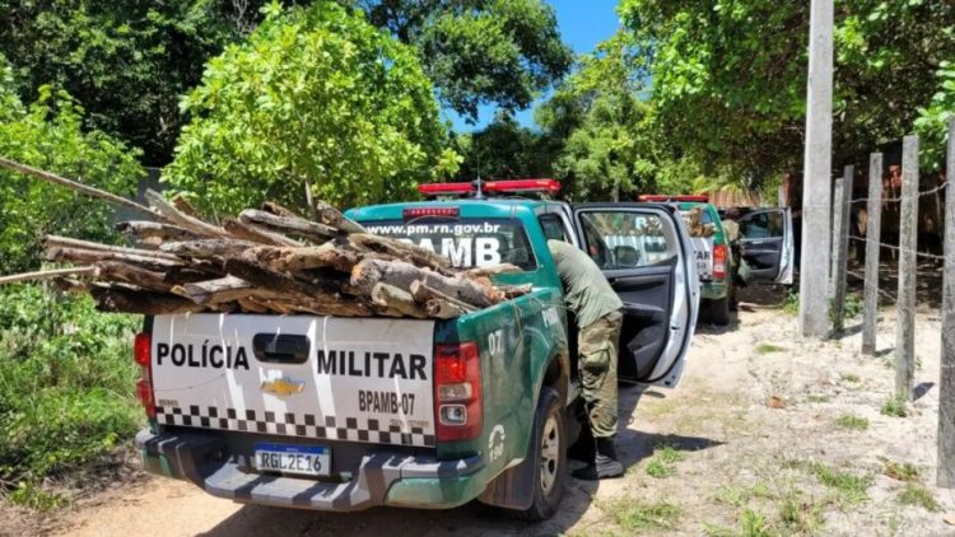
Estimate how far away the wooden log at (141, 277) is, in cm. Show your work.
Endpoints: (96, 265), (176, 285)
Actual size ≈ 36.8 cm
Size in the image = √((176 - 96)² + (285 - 265)²) = 82 px
Focal length ≈ 780 px
Depth = focal length × actual size / size in the image = 780 × 36.8 / 82 = 350.0 cm
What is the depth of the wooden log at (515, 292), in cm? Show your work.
Endpoints: (494, 288), (532, 286)
Actual size ≈ 21.3 cm
Size in the image = √((532 - 494)² + (288 - 286)²) = 38 px
Depth = focal length × actual size / size in the image = 780 × 21.3 / 38 = 437.2 cm
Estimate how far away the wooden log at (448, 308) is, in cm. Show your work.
Endpoints: (424, 306), (467, 311)
Actual size ≈ 17.9 cm
Size in the image = √((467 - 424)² + (311 - 306)²) = 43 px
Depth = focal length × actual size / size in the image = 780 × 17.9 / 43 = 324.7 cm
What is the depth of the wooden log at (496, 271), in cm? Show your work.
Endpoints: (466, 274), (519, 266)
Actual size ≈ 31.0 cm
Size in the image = √((519 - 466)² + (274 - 266)²) = 54 px
Depth = focal length × actual size / size in the image = 780 × 31.0 / 54 = 447.8 cm
